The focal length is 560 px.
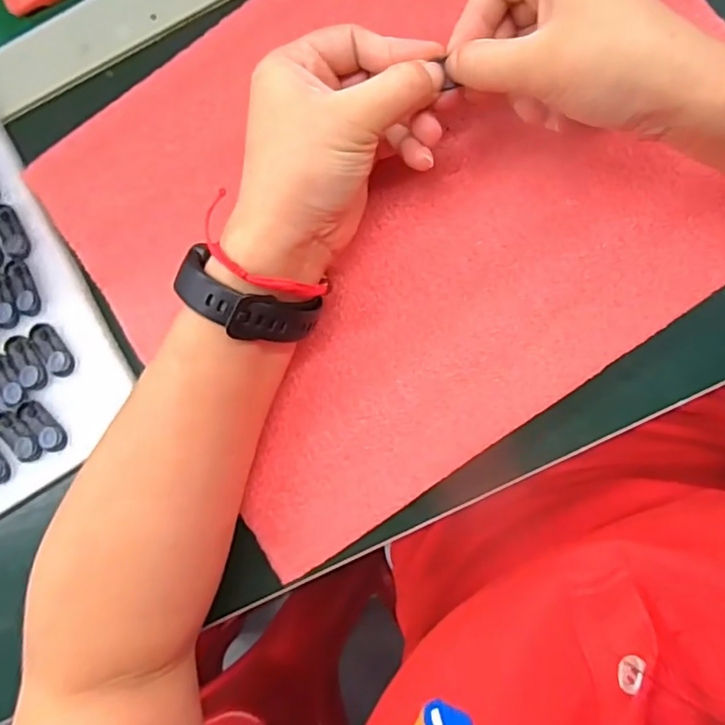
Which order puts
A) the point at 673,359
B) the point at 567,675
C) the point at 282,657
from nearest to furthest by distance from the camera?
the point at 567,675, the point at 673,359, the point at 282,657

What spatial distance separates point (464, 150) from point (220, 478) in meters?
0.190

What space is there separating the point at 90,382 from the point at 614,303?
0.272 metres

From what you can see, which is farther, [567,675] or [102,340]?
[102,340]

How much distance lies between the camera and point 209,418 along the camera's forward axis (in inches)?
9.96

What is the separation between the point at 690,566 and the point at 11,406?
33.4cm

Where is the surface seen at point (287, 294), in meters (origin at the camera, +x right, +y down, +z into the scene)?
(-0.030, -0.031, 0.244)

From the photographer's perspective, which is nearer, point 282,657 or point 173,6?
point 173,6

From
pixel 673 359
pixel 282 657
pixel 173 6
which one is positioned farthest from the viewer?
pixel 282 657

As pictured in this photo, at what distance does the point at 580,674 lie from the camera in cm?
21.3

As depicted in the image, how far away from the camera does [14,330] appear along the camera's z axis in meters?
0.333

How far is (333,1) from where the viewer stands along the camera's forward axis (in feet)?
0.895

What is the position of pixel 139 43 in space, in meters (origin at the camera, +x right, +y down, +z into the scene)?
(-0.122, -0.178, 0.312)

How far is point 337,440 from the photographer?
11.60 inches

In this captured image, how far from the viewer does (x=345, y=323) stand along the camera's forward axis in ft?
0.946

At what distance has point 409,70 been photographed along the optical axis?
0.684 feet

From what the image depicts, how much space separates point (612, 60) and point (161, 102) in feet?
0.760

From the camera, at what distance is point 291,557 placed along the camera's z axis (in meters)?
0.306

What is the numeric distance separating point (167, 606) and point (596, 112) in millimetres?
268

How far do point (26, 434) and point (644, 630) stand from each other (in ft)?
1.009

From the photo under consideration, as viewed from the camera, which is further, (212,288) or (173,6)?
(173,6)

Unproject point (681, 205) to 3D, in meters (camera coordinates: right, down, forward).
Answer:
(0.152, -0.075, 0.238)

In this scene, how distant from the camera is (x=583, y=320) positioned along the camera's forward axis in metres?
0.256
